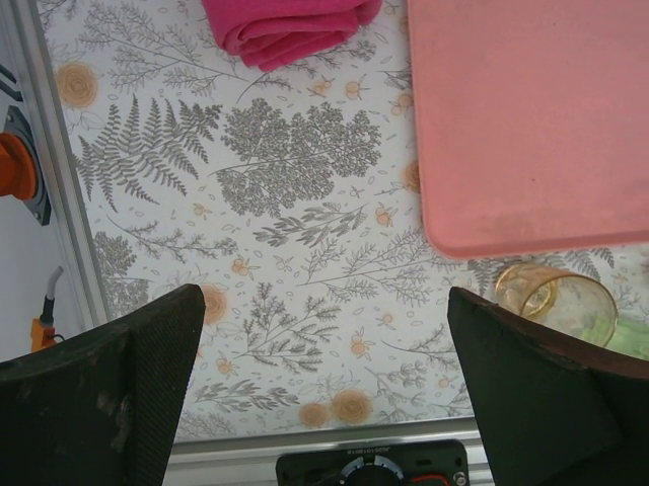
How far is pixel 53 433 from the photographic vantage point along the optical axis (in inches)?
2.65

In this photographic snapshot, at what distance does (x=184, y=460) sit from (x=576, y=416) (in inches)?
18.02

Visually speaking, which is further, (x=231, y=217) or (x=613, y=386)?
(x=231, y=217)

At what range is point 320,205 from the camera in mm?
372

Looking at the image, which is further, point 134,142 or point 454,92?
point 134,142

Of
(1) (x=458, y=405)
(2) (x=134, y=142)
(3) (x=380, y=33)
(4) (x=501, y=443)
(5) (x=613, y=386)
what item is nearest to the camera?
(5) (x=613, y=386)

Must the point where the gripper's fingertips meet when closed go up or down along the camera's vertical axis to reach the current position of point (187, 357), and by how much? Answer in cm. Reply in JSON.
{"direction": "down", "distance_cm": 1.9}

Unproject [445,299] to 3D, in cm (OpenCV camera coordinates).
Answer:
(12.0, 5.3, 38.2)

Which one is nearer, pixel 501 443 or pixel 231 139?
pixel 501 443

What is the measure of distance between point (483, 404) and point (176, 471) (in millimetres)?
432

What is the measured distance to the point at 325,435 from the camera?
0.42 m

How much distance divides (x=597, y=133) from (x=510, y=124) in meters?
0.08

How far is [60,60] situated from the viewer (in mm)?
362

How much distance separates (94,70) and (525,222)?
41.9 cm

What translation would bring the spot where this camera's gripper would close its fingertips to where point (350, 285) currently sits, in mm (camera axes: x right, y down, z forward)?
(27, 21, 235)

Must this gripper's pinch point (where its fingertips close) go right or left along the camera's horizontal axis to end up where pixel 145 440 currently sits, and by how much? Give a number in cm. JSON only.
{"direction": "left", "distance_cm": 4.6}

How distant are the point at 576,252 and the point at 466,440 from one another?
21.8 cm

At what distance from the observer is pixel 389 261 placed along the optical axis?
378 millimetres

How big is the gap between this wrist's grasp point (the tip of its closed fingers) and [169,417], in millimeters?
65

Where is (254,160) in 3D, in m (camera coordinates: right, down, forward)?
(-0.062, -0.077, 0.368)

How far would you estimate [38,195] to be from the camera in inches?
16.01

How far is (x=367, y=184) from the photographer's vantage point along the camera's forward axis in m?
0.37

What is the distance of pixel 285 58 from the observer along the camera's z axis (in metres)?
0.34

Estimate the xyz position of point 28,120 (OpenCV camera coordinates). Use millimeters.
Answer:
(-288, -122, 388)

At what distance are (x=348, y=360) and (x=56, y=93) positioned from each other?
380 mm

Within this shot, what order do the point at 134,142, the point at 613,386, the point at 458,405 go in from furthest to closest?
the point at 458,405 > the point at 134,142 > the point at 613,386

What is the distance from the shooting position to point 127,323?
102mm
